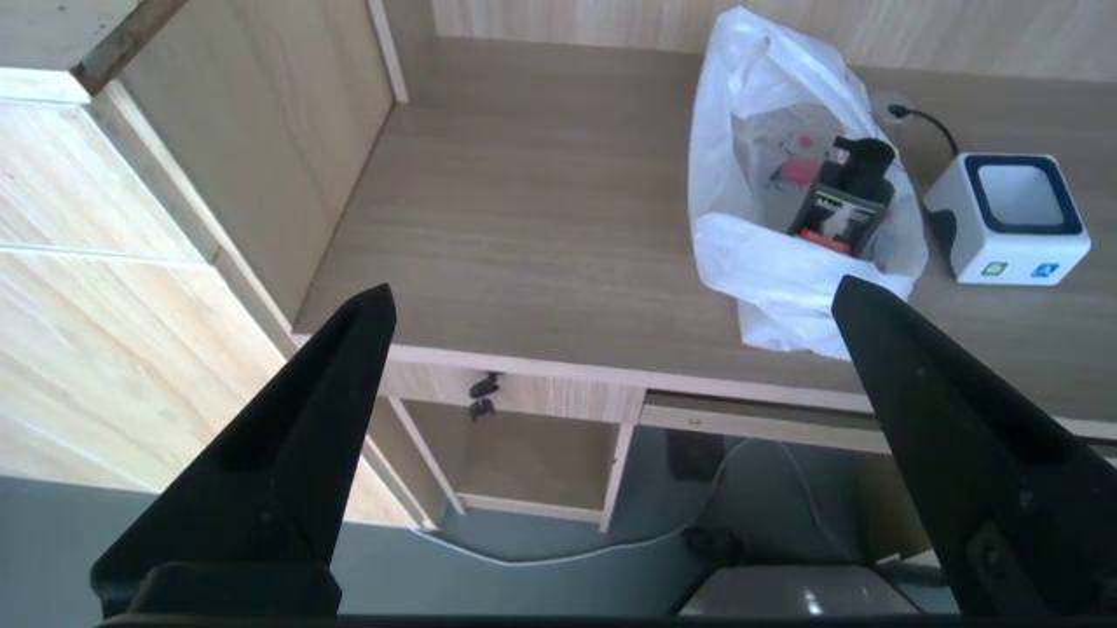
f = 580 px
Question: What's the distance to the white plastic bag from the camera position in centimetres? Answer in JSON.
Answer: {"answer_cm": 59.1}

